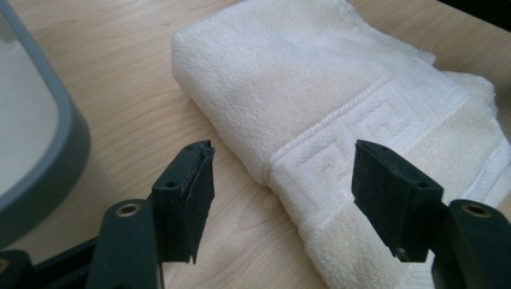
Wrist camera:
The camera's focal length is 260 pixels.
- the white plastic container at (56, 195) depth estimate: 83 mm
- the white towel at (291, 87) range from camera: 161 mm
